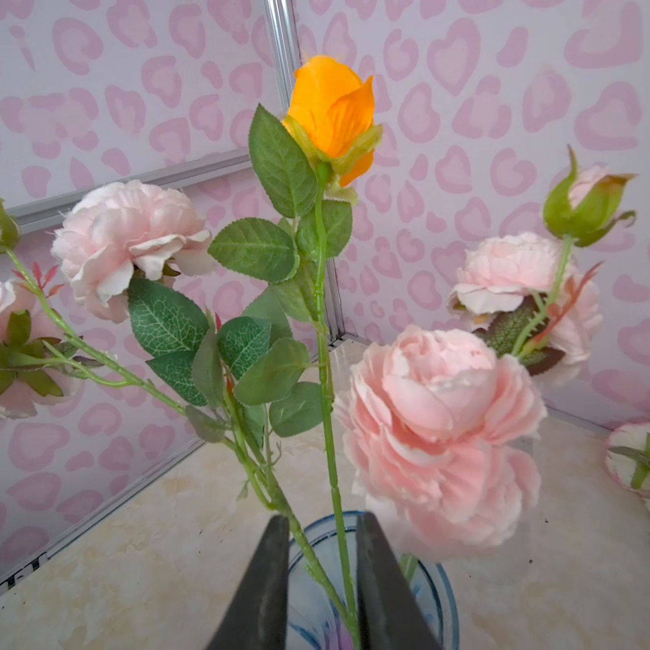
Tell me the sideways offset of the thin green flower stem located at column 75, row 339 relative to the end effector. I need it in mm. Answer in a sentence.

To be in line with the thin green flower stem located at column 75, row 339, the fingertips should slide 140 mm to the left.

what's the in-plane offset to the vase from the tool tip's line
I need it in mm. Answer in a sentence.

The end effector points straight at the vase after shifting 4 mm to the left and 136 mm down.

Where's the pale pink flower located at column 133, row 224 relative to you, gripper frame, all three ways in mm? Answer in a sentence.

Relative to the gripper's fingertips, the pale pink flower located at column 133, row 224 is positioned 82 mm to the left, 52 mm up and 107 mm forward.

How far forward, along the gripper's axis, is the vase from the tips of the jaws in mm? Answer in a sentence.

The remaining forward travel before the fingers are even with the vase is 58 mm.

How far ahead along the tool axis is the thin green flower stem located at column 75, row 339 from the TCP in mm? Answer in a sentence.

The approach-axis offset between the TCP and the thin green flower stem located at column 75, row 339 is 127 mm.

